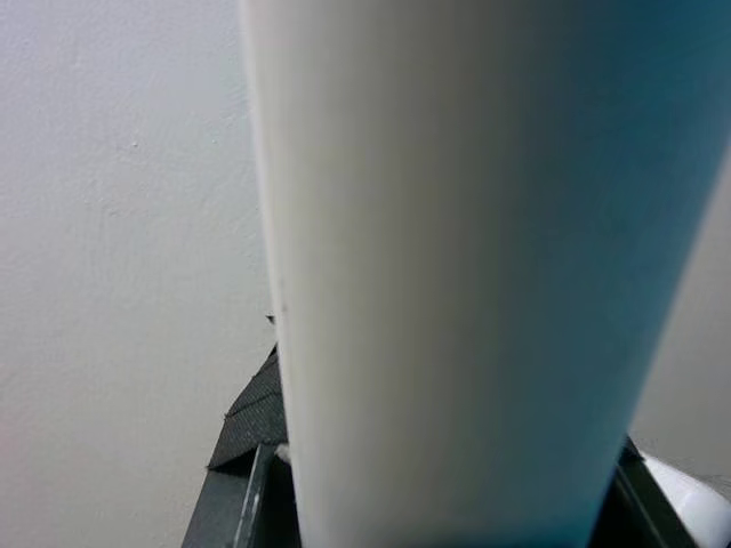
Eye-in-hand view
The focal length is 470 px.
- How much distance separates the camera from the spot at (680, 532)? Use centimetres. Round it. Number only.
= 6
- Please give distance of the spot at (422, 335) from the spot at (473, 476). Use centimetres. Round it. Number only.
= 2
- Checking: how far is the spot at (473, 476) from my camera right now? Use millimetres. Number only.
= 58
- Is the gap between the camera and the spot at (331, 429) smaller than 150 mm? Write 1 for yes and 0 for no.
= 1
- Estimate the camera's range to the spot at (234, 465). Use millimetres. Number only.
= 68
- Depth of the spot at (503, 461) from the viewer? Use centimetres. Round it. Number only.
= 6
